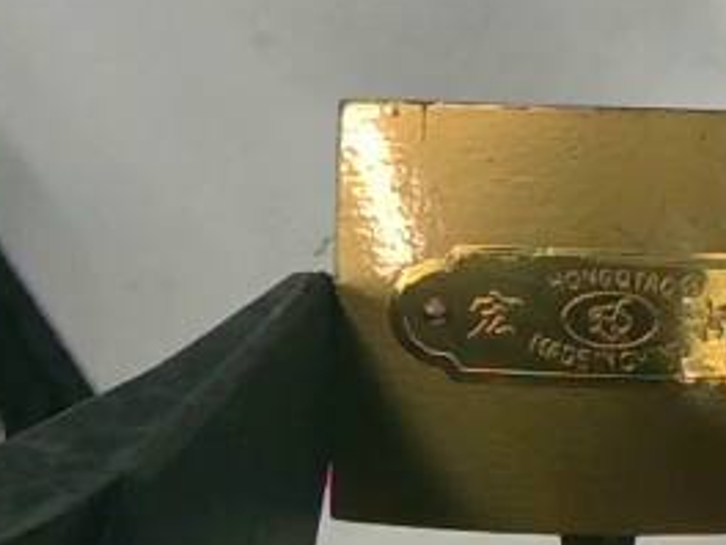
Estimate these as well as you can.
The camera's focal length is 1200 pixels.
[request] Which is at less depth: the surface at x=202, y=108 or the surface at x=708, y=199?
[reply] surface at x=708, y=199
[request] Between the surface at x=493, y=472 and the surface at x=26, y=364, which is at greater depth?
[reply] surface at x=26, y=364
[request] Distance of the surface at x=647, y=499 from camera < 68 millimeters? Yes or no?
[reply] no
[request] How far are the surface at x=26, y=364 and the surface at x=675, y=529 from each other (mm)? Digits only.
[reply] 395
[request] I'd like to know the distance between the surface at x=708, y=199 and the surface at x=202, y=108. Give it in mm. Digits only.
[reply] 362
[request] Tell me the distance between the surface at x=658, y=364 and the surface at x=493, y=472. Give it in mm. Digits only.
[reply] 23
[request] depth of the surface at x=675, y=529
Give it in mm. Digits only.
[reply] 140
